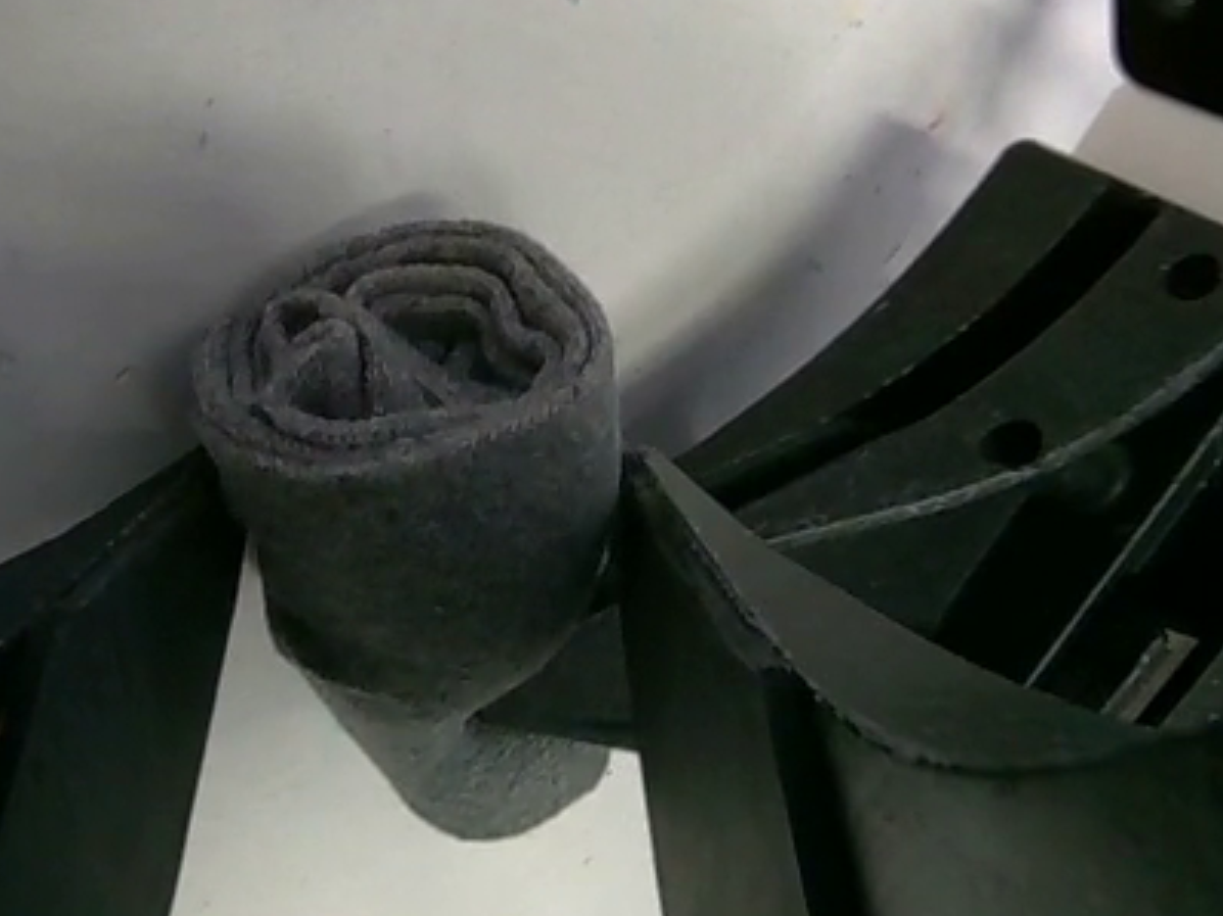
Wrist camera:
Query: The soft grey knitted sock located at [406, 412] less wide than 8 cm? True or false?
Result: True.
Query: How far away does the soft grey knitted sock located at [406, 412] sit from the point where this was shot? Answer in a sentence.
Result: Seen from the camera, the soft grey knitted sock located at [406, 412] lies at a depth of 0.127 m.
